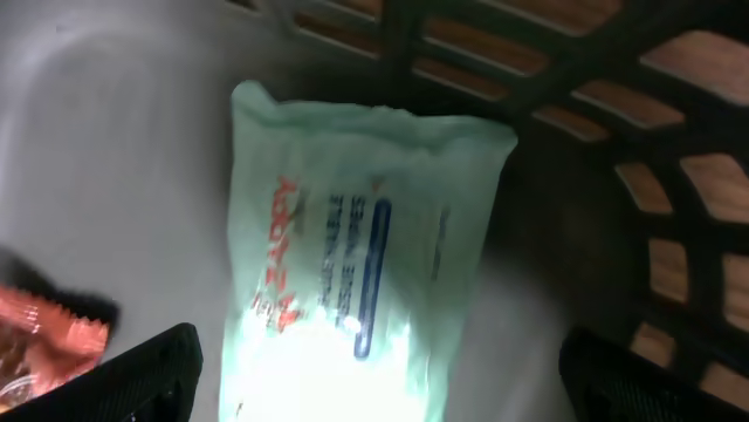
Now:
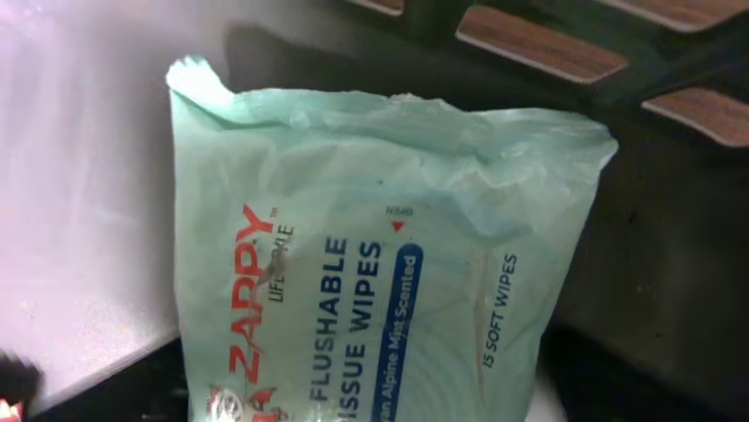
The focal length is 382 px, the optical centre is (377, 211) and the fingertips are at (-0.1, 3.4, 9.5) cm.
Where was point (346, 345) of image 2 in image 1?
[342, 266]
